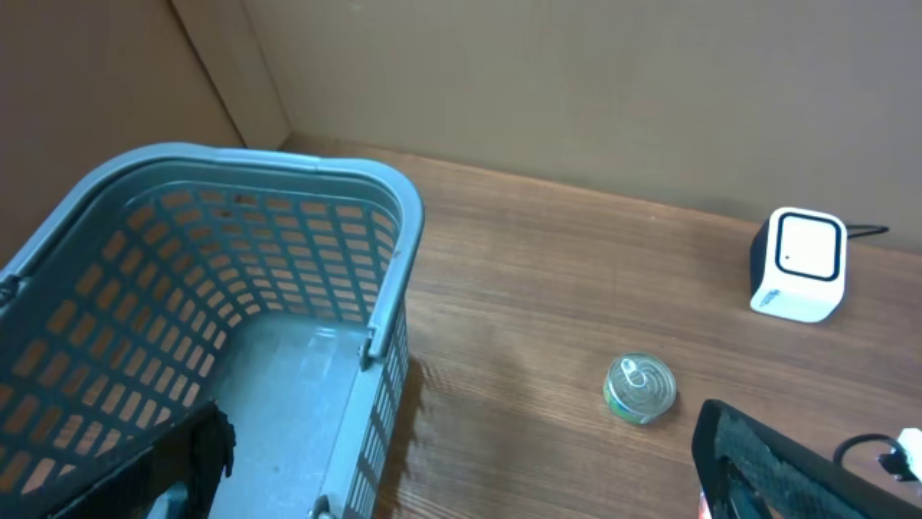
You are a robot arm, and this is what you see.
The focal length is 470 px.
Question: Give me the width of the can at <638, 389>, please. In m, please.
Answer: 0.075 m

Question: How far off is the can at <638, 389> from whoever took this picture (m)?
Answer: 0.528 m

